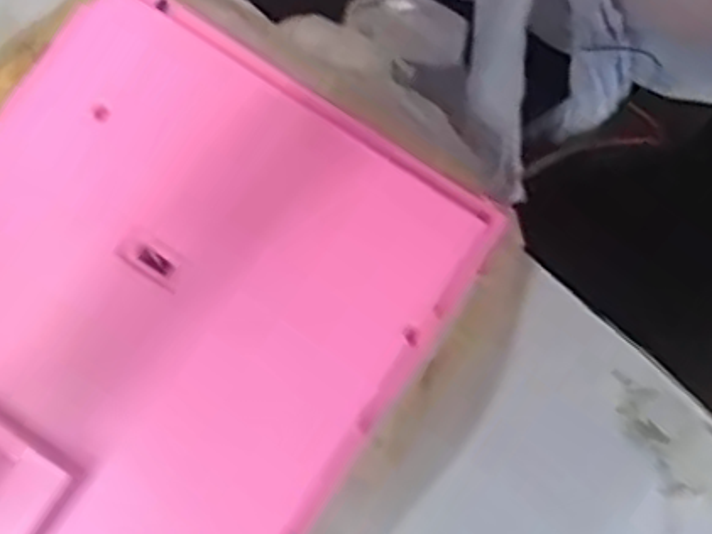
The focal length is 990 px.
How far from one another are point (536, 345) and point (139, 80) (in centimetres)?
14.6

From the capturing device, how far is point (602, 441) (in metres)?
0.312

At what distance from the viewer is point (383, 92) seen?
0.946 ft

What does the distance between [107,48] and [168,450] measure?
4.24 inches

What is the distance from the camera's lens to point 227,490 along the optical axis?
0.777ft

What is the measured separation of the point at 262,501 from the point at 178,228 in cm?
7.0

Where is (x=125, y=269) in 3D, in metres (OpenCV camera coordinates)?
(-0.058, 0.001, 0.246)

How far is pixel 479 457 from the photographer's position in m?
0.306

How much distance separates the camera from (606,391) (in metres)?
0.314

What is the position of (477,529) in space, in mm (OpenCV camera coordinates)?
(35, 76, 303)

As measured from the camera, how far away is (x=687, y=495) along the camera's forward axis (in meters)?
0.308

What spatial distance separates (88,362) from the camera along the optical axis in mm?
239

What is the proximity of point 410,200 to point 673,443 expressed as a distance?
0.122 meters

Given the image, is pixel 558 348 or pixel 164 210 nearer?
pixel 164 210

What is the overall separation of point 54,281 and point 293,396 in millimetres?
66

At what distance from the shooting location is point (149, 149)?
251mm

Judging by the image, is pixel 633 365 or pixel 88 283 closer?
pixel 88 283

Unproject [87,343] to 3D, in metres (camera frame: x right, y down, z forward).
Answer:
(-0.067, 0.019, 0.241)

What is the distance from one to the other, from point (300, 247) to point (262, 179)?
20 mm

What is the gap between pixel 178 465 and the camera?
0.237 m
